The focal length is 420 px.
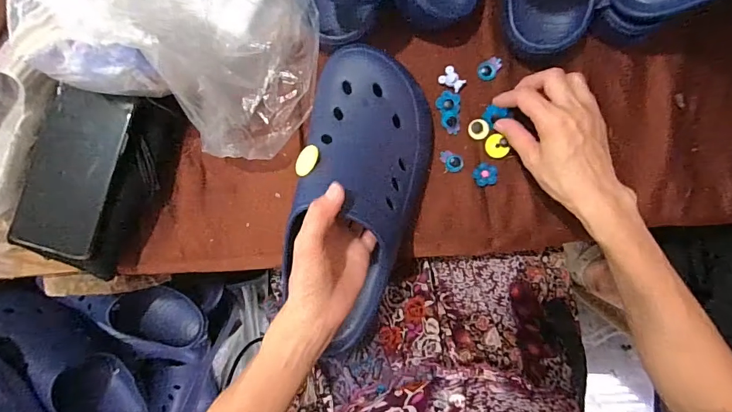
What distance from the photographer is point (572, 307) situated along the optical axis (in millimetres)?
565

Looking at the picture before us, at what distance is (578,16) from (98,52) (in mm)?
416

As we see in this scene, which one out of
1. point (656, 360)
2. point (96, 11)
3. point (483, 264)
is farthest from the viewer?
point (483, 264)

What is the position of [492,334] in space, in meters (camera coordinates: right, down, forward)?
(0.139, 0.141, 0.463)

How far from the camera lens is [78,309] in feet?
2.118

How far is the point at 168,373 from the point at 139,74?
0.664 meters

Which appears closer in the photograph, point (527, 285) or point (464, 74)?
point (464, 74)

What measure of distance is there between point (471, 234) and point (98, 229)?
1.245 ft

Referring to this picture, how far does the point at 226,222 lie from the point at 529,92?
33.8cm

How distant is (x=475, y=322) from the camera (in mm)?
486

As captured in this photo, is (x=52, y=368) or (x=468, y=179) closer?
(x=468, y=179)

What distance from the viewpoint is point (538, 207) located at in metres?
0.448

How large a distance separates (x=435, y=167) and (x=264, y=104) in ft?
0.622

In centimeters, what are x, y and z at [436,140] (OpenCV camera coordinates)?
(7.5, -7.0, 45.0)

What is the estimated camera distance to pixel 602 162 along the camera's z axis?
36.8cm

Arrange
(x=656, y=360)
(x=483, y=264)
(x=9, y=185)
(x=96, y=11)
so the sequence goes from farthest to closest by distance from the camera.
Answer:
(x=483, y=264)
(x=9, y=185)
(x=656, y=360)
(x=96, y=11)

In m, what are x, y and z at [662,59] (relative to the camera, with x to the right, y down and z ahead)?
(0.302, -0.149, 0.429)

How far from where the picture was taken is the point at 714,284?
0.624m

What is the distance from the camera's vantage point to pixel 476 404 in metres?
0.328

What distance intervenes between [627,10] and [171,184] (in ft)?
1.611

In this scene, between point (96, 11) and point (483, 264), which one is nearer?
point (96, 11)

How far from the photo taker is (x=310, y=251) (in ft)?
1.093

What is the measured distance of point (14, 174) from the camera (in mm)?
433
